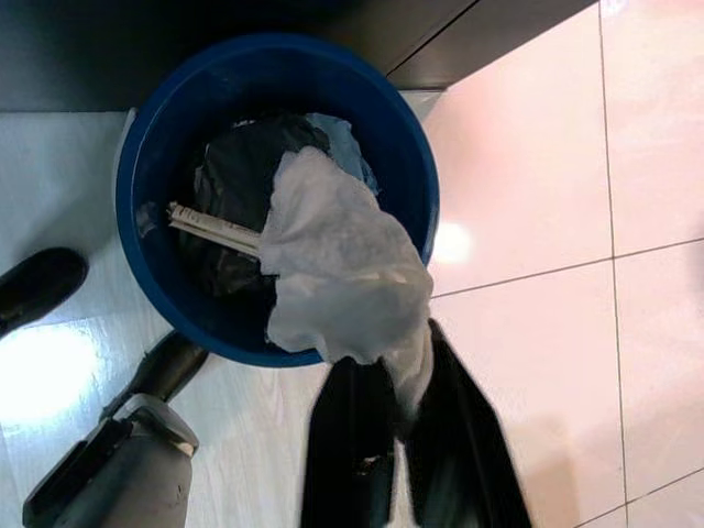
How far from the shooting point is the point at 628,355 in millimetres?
902

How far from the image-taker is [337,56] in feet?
1.282

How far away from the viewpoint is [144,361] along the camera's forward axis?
1.892 ft

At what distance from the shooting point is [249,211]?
48.8 cm

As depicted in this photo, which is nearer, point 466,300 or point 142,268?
point 142,268

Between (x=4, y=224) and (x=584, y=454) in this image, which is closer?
(x=4, y=224)

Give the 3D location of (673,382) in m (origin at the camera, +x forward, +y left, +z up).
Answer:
(0.957, -0.699, -0.269)

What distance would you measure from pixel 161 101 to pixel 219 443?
455mm

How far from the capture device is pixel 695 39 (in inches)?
36.97

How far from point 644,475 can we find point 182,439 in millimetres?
1021

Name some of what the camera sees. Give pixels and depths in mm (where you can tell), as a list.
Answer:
- crumpled white tissue (341,264)
- blue round bin (149,132): 362 mm

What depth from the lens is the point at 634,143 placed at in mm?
884

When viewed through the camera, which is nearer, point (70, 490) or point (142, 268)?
point (70, 490)

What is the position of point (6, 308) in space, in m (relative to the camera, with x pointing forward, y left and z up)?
(0.498, 0.392, -0.057)

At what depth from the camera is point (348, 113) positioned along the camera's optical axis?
1.634ft

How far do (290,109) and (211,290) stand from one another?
229 millimetres

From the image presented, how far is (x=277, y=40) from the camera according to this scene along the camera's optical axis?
369 mm

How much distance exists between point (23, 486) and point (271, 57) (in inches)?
23.05
